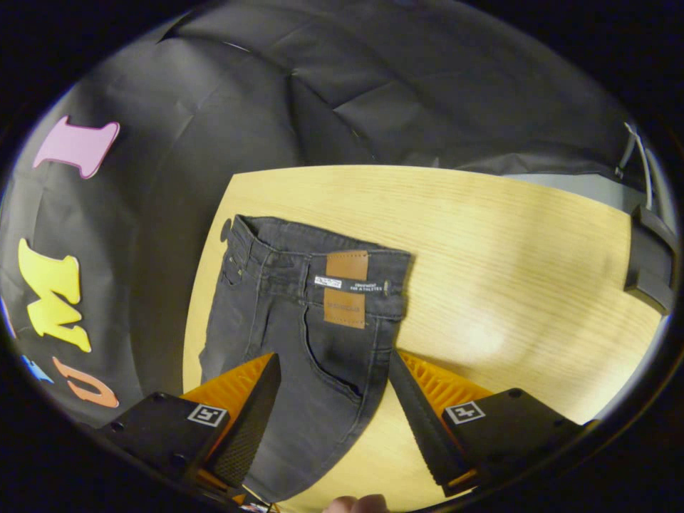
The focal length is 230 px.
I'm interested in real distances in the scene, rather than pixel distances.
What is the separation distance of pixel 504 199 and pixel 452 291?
0.08 meters

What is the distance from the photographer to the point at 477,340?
0.396ft

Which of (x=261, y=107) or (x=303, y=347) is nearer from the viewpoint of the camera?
(x=303, y=347)

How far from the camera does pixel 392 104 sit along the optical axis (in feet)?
1.69

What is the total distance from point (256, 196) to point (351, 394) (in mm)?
370

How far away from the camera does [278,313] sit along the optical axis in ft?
0.76

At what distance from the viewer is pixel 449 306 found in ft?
0.46

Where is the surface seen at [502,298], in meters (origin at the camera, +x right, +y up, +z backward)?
(0.103, -0.029, -0.118)

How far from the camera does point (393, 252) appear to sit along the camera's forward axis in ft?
0.52

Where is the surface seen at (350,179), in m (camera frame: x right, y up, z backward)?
(0.009, 0.092, -0.226)

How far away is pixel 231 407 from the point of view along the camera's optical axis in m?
0.07

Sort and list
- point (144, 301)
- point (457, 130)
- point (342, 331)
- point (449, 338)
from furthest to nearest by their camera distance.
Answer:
point (457, 130) → point (144, 301) → point (342, 331) → point (449, 338)

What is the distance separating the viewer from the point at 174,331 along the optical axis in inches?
19.86

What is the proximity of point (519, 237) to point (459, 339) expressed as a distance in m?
0.09

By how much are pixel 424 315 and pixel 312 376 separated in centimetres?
12.2

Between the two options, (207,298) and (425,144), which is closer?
(207,298)

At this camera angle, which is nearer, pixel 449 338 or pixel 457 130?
pixel 449 338

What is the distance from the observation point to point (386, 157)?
789mm

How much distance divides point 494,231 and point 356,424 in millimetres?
203

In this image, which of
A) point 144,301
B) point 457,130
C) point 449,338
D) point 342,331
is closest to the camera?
point 449,338

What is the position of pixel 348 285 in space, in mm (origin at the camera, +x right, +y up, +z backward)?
(5, -26, -178)

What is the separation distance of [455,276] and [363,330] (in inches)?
3.25

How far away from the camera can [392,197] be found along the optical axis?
190 mm
